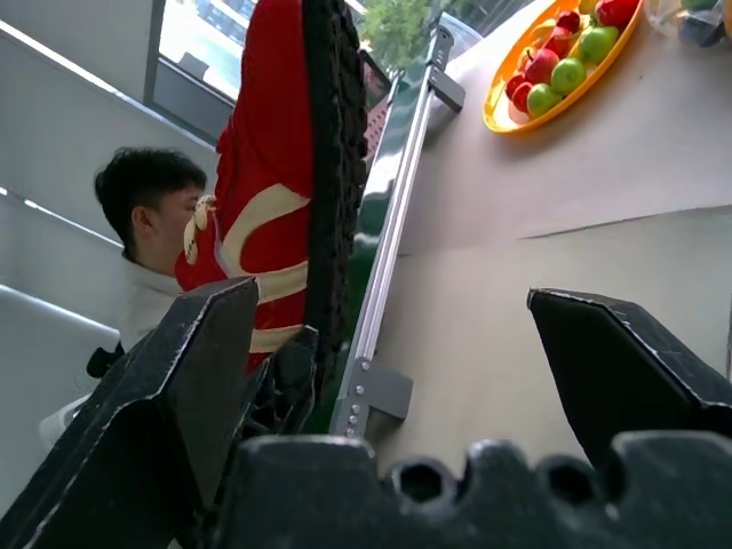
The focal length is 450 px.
Out of the spot at (590, 361) and the spot at (492, 183), the one further from the camera is the spot at (492, 183).
The image puts the spot at (693, 378) at a depth of six centimetres.
From the look of it, the spot at (235, 122) is eighteen centimetres from the camera.
